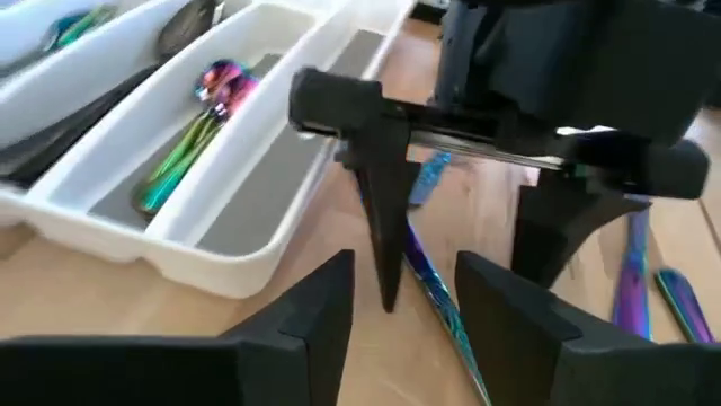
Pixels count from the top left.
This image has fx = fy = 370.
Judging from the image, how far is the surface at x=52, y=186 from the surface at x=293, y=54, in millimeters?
166 millimetres

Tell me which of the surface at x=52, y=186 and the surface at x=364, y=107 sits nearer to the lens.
The surface at x=364, y=107

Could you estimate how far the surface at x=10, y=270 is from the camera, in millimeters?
160 millimetres

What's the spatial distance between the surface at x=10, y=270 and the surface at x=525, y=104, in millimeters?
222 millimetres

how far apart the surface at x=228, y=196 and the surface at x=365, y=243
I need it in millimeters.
82 millimetres

